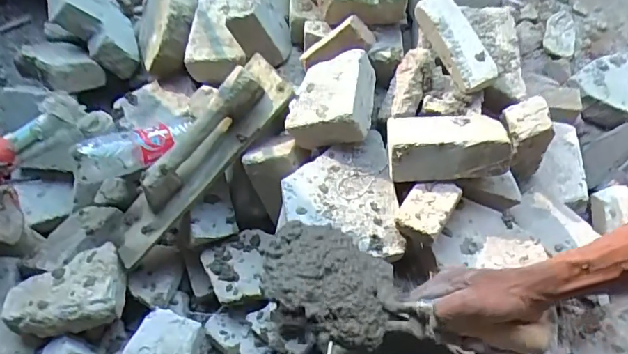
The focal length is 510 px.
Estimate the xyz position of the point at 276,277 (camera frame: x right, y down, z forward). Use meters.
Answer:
(-0.037, 0.100, 0.508)

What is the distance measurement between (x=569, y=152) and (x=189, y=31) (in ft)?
2.871

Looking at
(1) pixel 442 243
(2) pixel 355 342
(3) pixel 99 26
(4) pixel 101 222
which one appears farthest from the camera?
(3) pixel 99 26

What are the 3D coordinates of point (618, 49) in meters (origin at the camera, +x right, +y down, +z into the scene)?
(0.841, -0.353, 1.364)

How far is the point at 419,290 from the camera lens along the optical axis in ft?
1.674

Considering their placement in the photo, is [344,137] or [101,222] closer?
[344,137]

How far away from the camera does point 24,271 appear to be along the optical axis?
1.104 meters

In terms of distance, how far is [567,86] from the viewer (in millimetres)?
1202

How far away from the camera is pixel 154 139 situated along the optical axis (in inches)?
41.41

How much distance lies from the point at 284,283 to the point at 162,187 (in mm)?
524

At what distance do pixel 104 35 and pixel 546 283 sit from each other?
120.1cm

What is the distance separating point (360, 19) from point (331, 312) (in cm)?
56.8

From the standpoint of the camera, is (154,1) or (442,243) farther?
(154,1)

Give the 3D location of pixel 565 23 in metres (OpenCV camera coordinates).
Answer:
(0.717, -0.437, 1.413)

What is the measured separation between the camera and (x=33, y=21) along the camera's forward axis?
5.051ft

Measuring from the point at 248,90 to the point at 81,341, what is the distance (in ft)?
1.910

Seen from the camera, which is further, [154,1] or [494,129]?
[154,1]

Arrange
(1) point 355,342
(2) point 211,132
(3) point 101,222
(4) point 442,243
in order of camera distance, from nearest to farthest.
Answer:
(1) point 355,342, (4) point 442,243, (2) point 211,132, (3) point 101,222

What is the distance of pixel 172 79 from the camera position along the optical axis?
1.245 metres

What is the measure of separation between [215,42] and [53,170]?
1.825 feet

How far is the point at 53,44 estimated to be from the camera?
1405 millimetres

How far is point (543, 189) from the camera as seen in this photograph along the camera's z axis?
103.1 centimetres

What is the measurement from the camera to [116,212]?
3.966 ft
